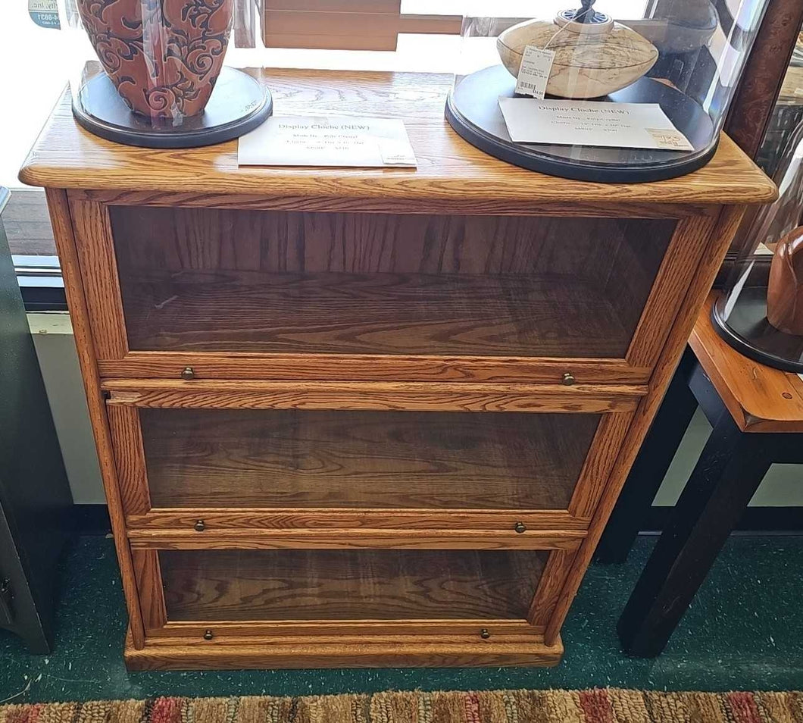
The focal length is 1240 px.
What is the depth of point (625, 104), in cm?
157.2
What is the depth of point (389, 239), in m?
1.647
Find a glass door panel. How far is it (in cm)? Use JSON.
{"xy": [382, 283], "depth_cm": 168.3}
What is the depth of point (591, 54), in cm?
154.4
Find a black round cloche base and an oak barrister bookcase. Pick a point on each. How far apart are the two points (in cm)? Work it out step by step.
Black round cloche base: pixel (580, 159), depth ≈ 146.4 cm
Oak barrister bookcase: pixel (370, 380), depth ≈ 164.0 cm
Difference across the image ≈ 36.5 cm
Depth difference = 164.0 − 146.4 = 17.6 cm
Total distance = √(difference across the image² + depth difference²) = √(36.5² + 17.6²) = 40.5 cm
